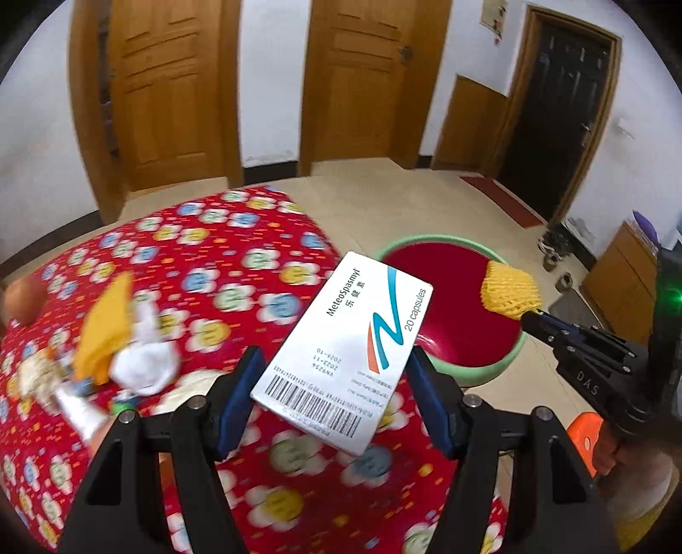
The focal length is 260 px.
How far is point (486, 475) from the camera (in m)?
0.040
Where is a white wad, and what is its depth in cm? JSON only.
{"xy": [145, 362], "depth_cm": 15.5}
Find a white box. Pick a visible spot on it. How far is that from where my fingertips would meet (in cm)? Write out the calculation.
Where the fingertips would meet: pixel (337, 350), depth ≈ 13.1 cm
White box: pixel (345, 349), depth ≈ 10.1 cm
Ahead = object depth − fingertip depth = 10.1 − 13.1 = -3.0 cm
Right of the fingertips ≈ 0.3 cm
Down from the fingertips ≈ -0.8 cm
Straight-line distance = √(ahead² + right² + down²) = √((-3.0)² + 0.3² + (-0.8)²) = 3.1 cm
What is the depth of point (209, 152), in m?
1.386
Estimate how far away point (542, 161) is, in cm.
162.0
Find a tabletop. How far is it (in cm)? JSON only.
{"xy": [222, 273], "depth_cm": 26.6}
